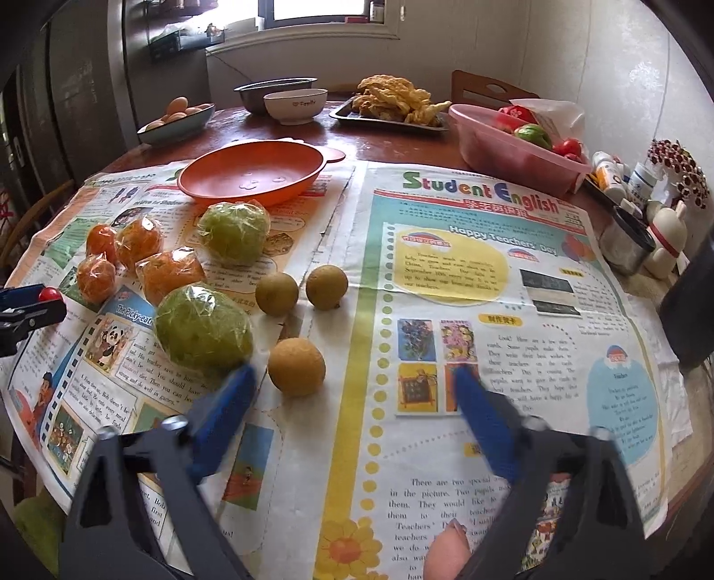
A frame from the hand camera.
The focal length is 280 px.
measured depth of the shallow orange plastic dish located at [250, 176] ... 256 millimeters
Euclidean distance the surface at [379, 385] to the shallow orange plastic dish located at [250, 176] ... 245 millimeters
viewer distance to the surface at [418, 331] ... 145 millimeters
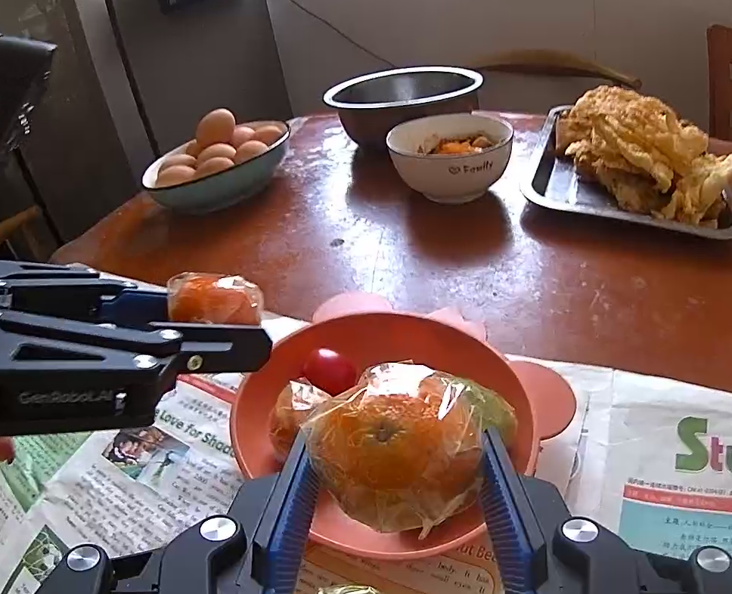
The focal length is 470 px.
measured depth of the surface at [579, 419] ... 215 millimeters
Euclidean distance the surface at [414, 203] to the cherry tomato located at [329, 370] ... 229 millimeters
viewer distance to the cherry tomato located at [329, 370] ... 244 millimeters
